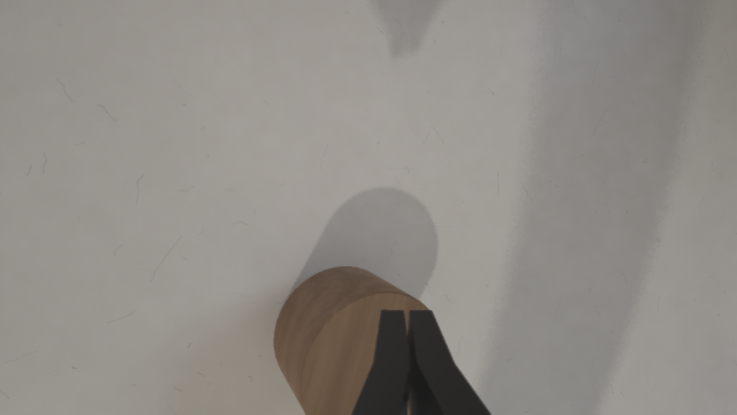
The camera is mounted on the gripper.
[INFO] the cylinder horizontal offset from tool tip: 2.0 centimetres left
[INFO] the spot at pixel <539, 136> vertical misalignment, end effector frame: 0.6 centimetres up
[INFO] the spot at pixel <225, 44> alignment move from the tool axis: 6.2 centimetres left / 5.7 centimetres up
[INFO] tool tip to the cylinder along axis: 4.9 centimetres
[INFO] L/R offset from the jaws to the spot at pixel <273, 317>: 4.8 centimetres left
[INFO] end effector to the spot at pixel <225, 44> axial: 10.1 centimetres
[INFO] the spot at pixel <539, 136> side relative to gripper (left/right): right
